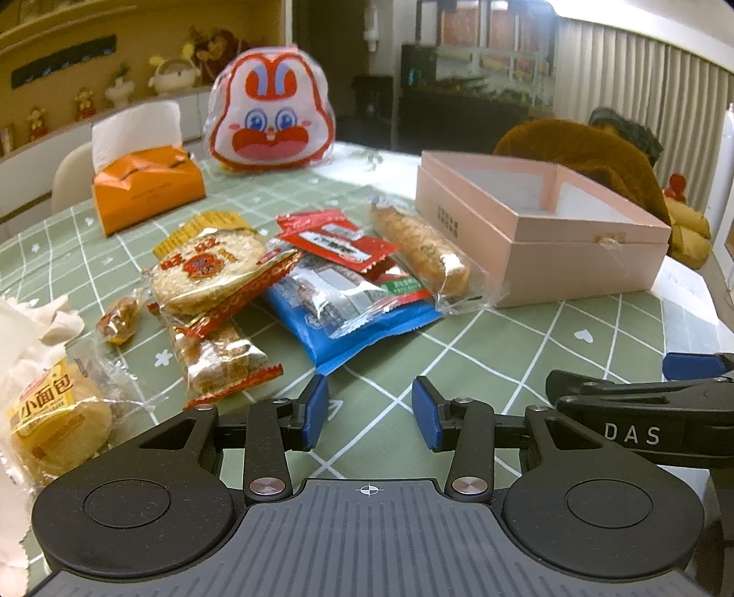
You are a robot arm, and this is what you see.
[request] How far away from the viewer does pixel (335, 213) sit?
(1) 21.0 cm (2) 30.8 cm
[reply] 2
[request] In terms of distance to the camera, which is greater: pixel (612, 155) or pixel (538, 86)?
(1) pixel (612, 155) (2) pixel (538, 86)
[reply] 2
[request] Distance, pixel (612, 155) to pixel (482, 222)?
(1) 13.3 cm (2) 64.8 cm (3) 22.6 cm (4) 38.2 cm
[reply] 2
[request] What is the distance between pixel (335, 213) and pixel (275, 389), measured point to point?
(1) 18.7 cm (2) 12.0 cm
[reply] 1
